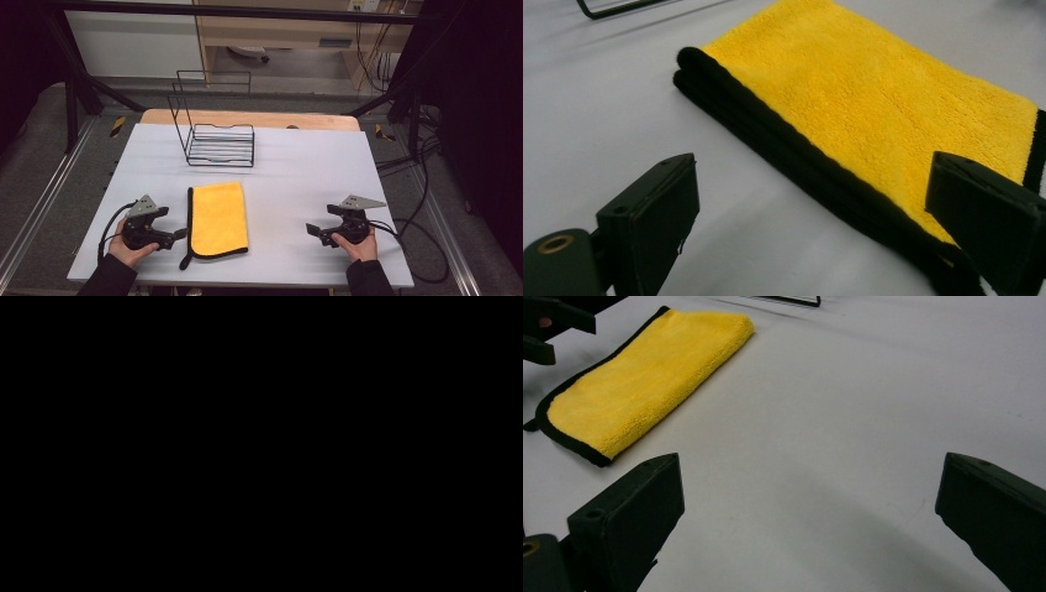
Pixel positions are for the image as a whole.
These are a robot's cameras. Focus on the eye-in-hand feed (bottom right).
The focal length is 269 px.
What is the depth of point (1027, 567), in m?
0.063
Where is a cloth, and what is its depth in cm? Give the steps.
Pixel: (645, 383)
Edge pixels: (560, 444), (723, 312)
Size in pixels = sqrt((723 - 560)**2 + (444 - 312)**2) = 210 px
Real size ~ 20.1 cm
Distance = focal length * real size / size in pixels = 269 * 20.1 / 210 = 25.7 cm
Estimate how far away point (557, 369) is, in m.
0.376
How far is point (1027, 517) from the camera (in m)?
0.062
